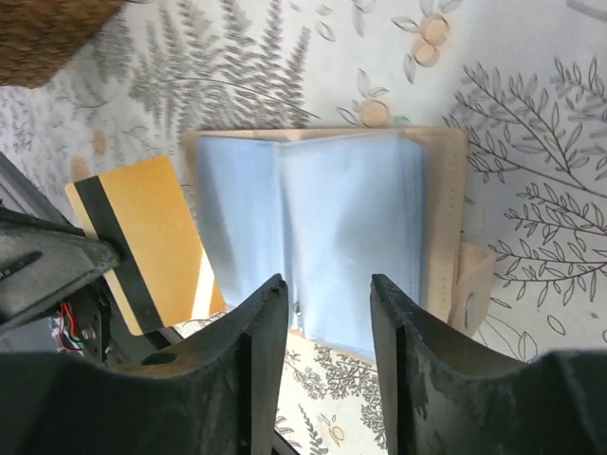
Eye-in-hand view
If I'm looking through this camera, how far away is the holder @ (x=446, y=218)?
about 0.146 meters
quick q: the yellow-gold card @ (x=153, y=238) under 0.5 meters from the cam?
yes
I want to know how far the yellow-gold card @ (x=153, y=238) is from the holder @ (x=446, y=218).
about 0.143 meters
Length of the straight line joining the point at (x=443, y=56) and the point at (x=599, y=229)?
about 0.075 meters
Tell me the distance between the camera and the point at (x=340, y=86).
about 0.169 meters
